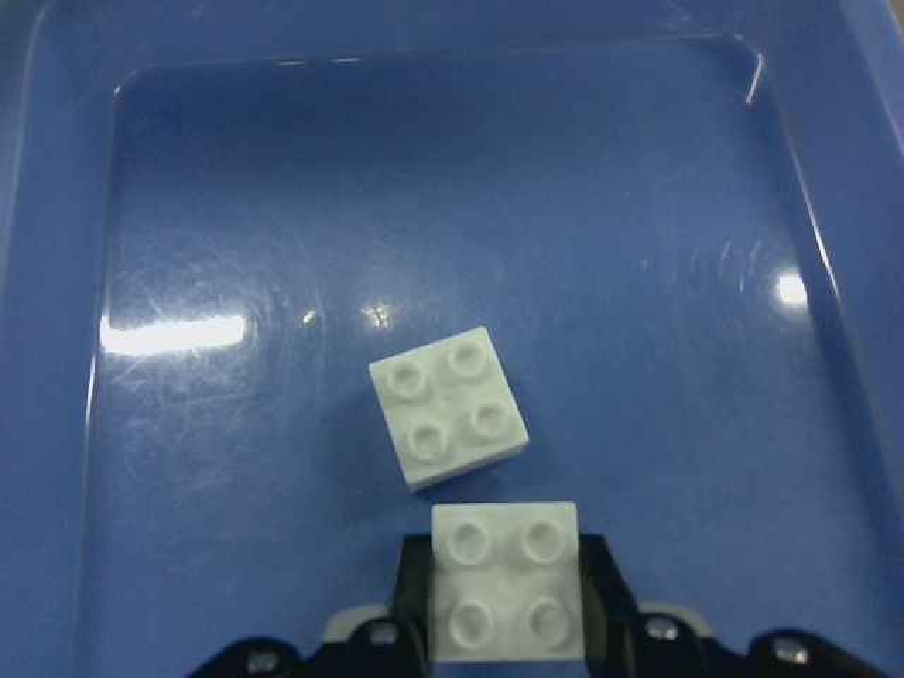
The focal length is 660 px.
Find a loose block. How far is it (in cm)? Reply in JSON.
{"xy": [448, 407], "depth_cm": 16.6}
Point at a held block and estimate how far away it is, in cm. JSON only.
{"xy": [506, 579], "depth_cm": 14.3}
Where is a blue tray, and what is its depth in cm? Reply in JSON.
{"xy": [253, 168], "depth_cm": 20.9}
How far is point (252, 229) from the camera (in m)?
0.202
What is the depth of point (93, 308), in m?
0.191
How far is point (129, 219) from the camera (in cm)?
20.2
